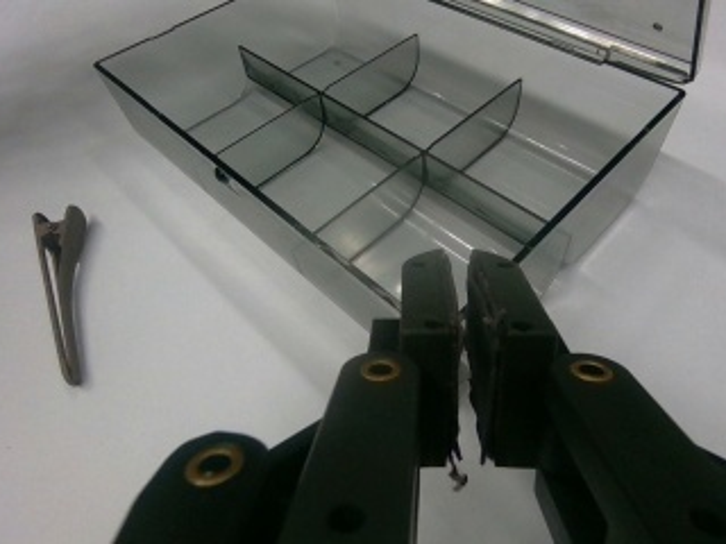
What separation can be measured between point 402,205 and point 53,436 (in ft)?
0.455

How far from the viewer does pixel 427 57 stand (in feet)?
0.755

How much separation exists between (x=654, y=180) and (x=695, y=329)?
0.229 ft

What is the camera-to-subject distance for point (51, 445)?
0.519ft

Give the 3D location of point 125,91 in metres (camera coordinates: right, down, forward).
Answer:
(-0.087, -0.066, 0.189)

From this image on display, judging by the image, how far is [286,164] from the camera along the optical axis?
214 mm

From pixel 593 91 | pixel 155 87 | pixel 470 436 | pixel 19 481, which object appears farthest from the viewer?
pixel 155 87

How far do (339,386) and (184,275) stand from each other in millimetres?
138

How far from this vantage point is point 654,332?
151mm

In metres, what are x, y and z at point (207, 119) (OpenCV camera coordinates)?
(-0.074, -0.074, 0.246)

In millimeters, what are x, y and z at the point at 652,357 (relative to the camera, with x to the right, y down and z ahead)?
(91, 27, 146)

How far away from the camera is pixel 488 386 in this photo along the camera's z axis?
7.7cm

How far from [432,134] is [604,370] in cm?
17.0

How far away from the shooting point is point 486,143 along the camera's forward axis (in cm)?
20.4

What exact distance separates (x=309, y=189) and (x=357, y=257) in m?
0.042

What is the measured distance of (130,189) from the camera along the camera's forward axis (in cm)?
22.5

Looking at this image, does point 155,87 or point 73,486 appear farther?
point 155,87

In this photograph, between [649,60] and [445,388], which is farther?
[649,60]

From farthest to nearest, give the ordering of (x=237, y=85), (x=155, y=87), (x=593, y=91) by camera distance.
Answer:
(x=237, y=85) > (x=155, y=87) > (x=593, y=91)

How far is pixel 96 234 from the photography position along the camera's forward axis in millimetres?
211

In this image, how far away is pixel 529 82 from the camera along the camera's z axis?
0.194 meters

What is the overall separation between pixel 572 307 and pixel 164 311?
143 millimetres
